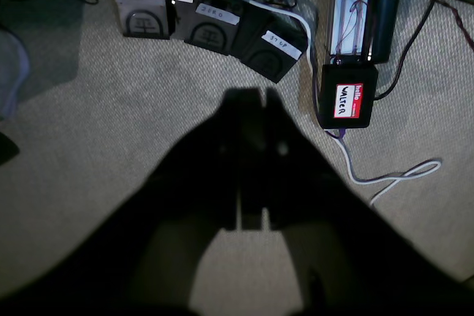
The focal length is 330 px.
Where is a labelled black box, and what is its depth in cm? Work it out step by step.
Location: (348, 96)
Opposite edges: (348, 63), (348, 127)
Size in the image = 127 - 63 = 64 px
Actual size: about 11.5 cm
Distance from the camera = focal length * actual size / size in the image = 330 * 11.5 / 64 = 59.3 cm
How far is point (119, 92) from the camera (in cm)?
65.6
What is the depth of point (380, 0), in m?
0.511
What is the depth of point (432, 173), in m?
0.754
